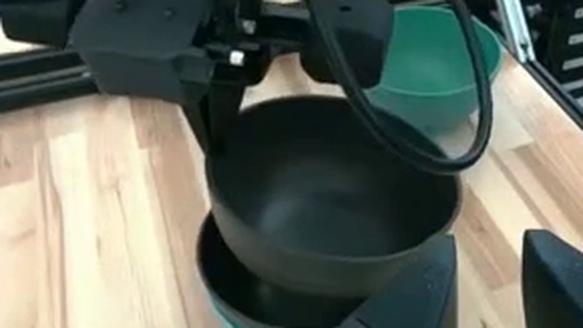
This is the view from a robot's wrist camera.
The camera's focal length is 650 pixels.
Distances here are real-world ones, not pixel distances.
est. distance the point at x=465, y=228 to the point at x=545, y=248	46 centimeters
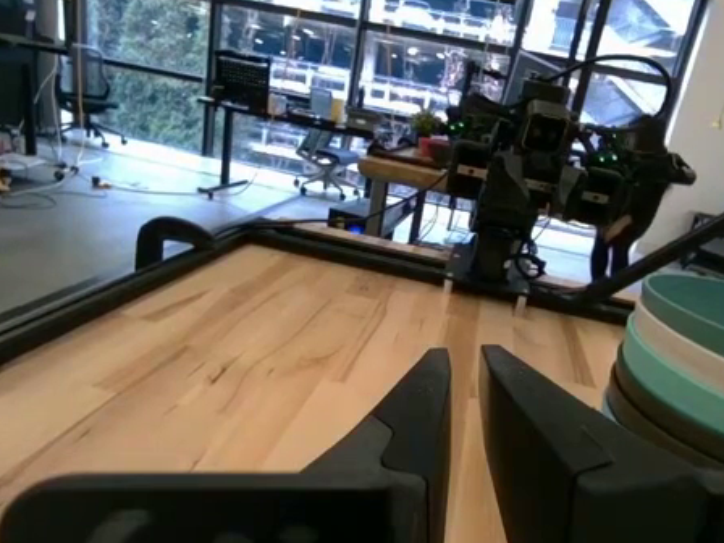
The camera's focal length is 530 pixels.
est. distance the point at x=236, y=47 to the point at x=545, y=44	266 centimeters
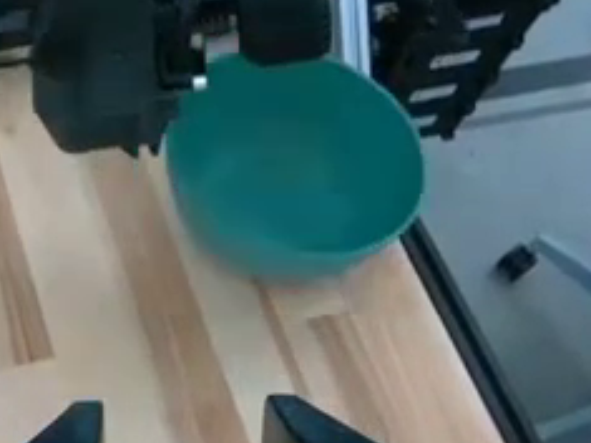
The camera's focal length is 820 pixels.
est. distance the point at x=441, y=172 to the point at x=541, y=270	26 centimeters
